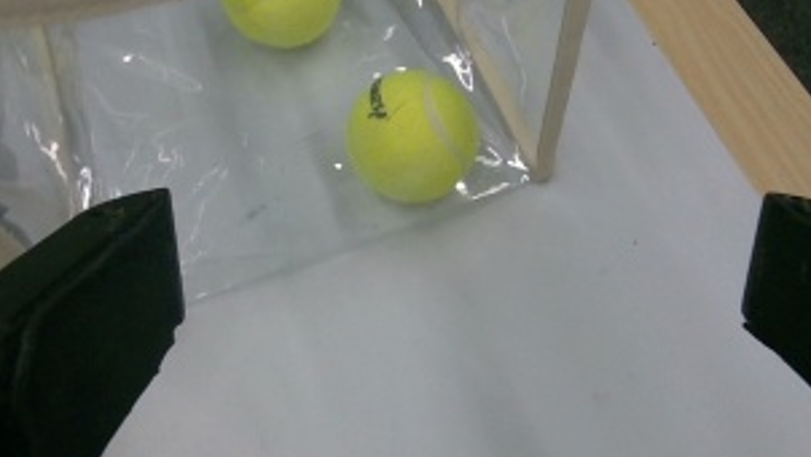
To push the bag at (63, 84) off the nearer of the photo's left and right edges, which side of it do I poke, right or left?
right

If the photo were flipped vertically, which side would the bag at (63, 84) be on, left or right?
left

